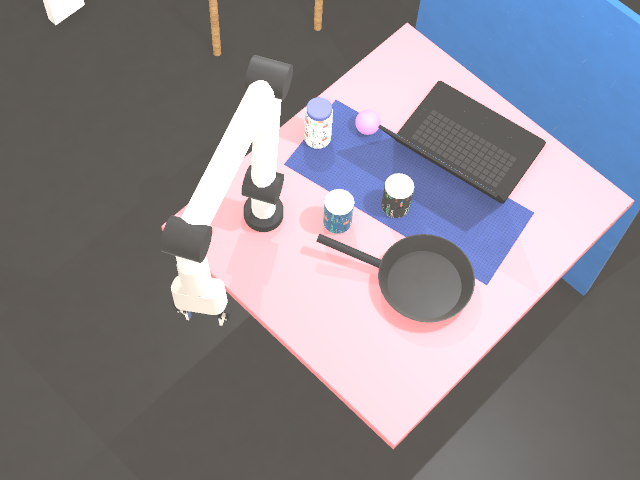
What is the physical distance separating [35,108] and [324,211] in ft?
4.86

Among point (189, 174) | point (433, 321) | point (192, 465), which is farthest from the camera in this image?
point (189, 174)

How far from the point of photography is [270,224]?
8.860 feet

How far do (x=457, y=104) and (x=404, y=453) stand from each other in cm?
105.7

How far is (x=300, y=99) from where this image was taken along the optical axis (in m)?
3.76

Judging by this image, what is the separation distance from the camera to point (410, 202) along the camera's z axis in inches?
107.10

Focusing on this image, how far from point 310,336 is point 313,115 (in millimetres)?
562

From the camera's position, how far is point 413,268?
8.829ft

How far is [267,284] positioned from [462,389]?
0.92 m

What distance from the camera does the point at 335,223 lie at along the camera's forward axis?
2680mm

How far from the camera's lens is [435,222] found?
2757 mm

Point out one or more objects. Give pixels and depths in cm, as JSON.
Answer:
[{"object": "can", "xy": [397, 195], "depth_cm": 266.3}]

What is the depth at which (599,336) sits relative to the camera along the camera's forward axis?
133.67 inches

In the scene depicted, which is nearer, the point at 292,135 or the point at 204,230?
the point at 204,230

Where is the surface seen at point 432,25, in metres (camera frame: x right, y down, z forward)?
(0.323, -0.617, 3.077)

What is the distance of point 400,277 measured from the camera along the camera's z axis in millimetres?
2679

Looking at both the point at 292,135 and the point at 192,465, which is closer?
the point at 292,135

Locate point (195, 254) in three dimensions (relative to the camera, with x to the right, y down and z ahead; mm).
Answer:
(-251, 29, 2157)
